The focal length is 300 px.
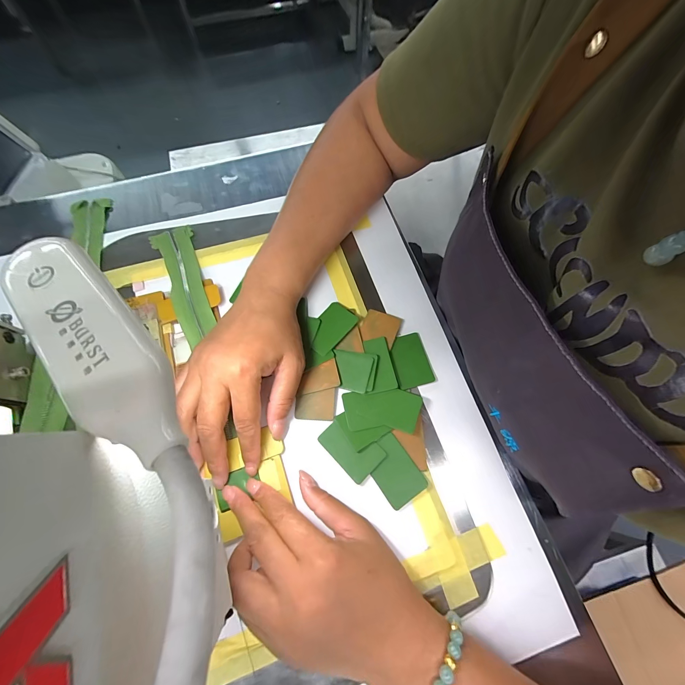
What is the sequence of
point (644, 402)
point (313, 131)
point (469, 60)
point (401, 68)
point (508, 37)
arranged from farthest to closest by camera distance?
point (313, 131) > point (401, 68) > point (469, 60) > point (508, 37) > point (644, 402)

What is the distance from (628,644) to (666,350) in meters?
0.442

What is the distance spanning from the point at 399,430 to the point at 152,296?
0.901 feet

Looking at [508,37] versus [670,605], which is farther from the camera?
[670,605]

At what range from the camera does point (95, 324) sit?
0.315 feet

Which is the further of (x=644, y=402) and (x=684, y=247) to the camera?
(x=644, y=402)

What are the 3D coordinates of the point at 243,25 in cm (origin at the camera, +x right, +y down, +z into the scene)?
(-63.5, -204.2, 191.3)

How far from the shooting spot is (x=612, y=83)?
0.155 m

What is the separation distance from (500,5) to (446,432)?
30.1 cm

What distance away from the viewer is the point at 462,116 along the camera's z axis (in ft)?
0.792

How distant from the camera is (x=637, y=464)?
0.521ft

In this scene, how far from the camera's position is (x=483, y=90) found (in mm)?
218

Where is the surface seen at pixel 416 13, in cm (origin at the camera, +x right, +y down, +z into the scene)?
(49.1, -217.4, 196.2)

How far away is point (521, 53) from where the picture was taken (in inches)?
7.33

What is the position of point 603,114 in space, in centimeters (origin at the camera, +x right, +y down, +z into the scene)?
(14.0, -12.2, 15.9)

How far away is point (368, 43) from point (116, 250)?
221.8 centimetres

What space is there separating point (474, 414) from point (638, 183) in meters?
0.190

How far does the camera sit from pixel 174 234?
1.087 ft

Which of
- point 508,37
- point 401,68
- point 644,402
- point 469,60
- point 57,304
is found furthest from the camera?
point 401,68

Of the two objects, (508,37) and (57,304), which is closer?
(57,304)

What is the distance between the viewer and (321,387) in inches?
10.58

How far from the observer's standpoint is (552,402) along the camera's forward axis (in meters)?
0.187

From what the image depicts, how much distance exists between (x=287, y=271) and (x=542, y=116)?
20.7 cm
